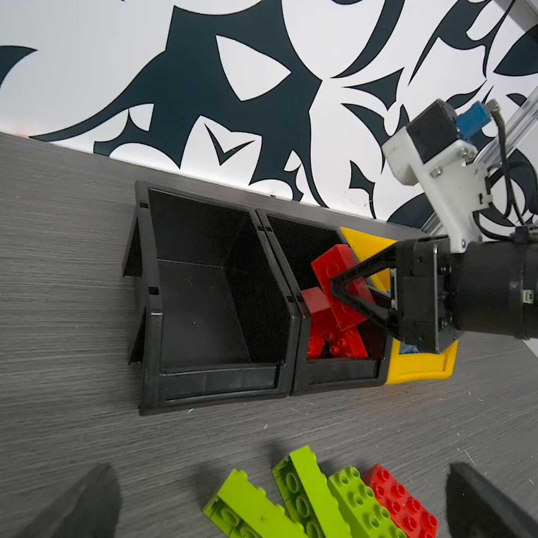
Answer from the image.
How far must I translate sideways so my jaws align with the green bricks at x=305, y=506? No need to be exact.
23 millimeters to the right
What forward advance puts the fingertips level with the green bricks at x=305, y=506? No need to be exact.
about 96 millimeters
How far should the fingers shift up or down, in the wrist frame, to be in line with the green bricks at x=305, y=506? No need to be exact.
157 millimeters down
